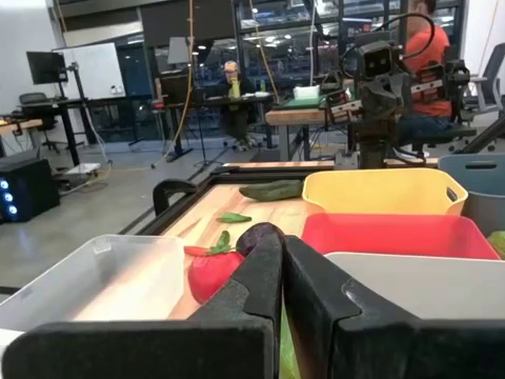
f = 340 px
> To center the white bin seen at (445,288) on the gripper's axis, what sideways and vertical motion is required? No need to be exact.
right: 16 centimetres; down: 12 centimetres
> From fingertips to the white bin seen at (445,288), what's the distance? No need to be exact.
25 centimetres
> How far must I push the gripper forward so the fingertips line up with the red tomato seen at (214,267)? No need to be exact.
21 centimetres
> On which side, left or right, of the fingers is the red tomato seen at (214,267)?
left
